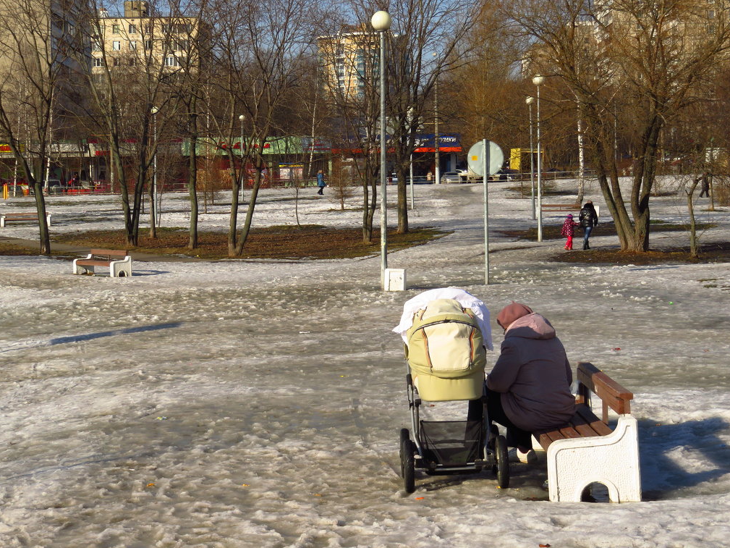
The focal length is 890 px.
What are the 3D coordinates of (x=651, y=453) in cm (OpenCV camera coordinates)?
(225, 141, 698)

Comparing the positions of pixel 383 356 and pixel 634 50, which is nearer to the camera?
pixel 383 356

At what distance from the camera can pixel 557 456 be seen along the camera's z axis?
581 centimetres

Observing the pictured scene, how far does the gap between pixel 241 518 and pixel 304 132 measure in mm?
50119

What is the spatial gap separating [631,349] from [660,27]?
13.2 meters

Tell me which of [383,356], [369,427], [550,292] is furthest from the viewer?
[550,292]

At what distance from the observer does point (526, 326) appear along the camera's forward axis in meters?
6.30

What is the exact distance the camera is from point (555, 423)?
6396mm

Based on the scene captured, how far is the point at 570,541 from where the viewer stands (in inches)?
195

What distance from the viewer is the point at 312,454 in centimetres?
725

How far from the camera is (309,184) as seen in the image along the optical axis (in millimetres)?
78063

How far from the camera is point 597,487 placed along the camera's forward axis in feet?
21.2

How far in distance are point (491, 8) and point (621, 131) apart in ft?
28.6

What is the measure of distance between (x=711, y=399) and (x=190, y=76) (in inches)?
911

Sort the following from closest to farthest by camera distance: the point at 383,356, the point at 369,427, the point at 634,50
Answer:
1. the point at 369,427
2. the point at 383,356
3. the point at 634,50

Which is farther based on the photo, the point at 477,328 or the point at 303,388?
the point at 303,388

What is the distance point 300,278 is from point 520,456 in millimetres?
15105

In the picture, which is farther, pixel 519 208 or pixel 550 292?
pixel 519 208

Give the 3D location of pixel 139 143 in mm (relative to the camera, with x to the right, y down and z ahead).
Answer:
(-9465, -5478, 37270)

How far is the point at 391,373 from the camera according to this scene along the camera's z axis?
10498 millimetres

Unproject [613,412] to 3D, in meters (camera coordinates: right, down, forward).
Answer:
(2.30, 1.29, 8.22)

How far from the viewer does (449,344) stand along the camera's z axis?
594cm

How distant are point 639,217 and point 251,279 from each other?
450 inches
